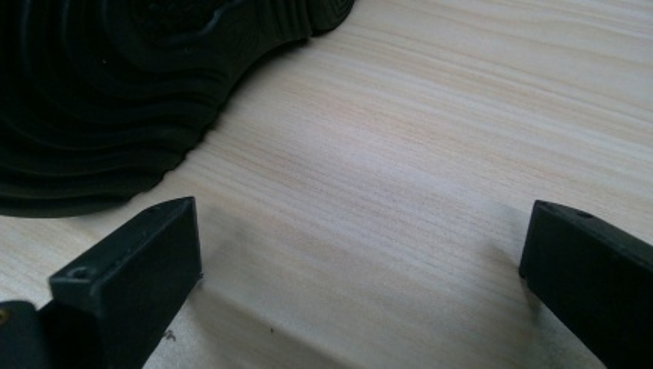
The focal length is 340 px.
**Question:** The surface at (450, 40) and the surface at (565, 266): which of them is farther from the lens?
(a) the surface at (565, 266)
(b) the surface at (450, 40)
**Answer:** b

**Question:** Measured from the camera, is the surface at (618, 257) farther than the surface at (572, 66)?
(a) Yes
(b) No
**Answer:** b

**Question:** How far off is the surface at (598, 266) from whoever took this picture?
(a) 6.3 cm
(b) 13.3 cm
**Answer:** a

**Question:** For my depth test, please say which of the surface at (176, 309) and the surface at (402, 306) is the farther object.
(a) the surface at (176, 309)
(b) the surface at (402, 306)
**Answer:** b

